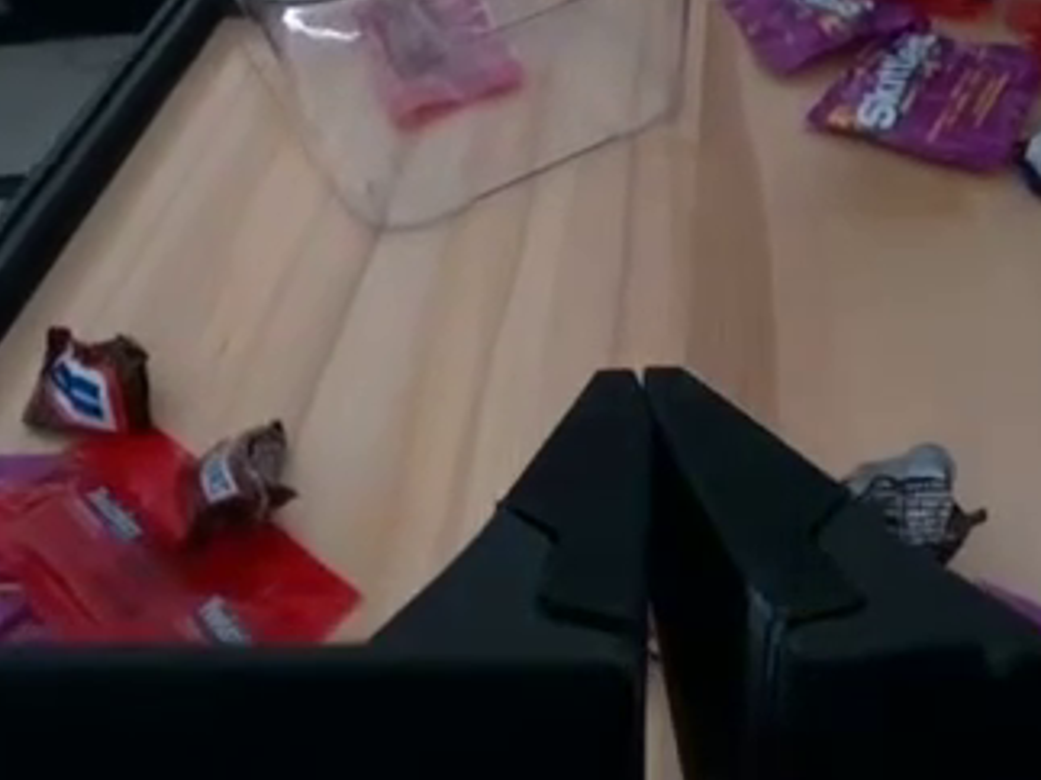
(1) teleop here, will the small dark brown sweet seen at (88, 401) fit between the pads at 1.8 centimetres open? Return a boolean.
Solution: false
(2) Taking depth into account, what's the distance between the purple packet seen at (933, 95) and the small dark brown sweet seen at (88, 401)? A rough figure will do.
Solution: approximately 32 centimetres
